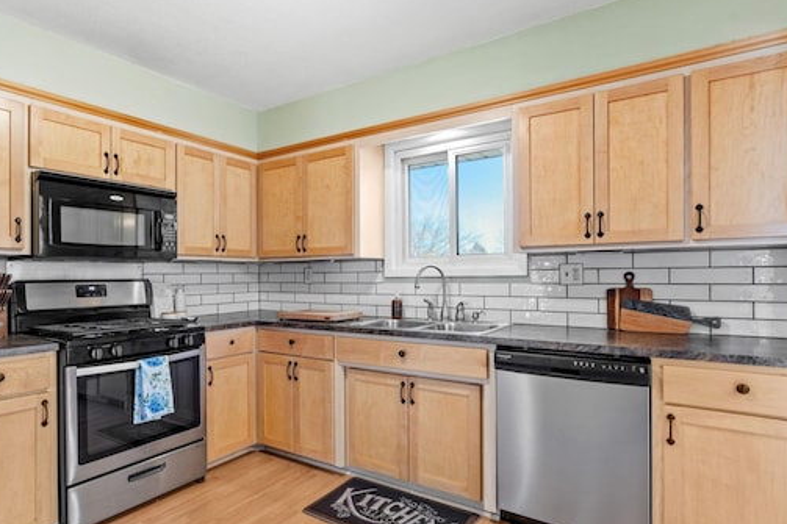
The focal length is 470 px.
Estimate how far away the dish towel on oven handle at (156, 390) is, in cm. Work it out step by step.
Endpoints: (154, 356), (154, 421)
Actual size ~ 34.4 cm
Size in the image = 421 - 356 = 65 px
Depth = focal length * actual size / size in the image = 470 * 34.4 / 65 = 248.7 cm
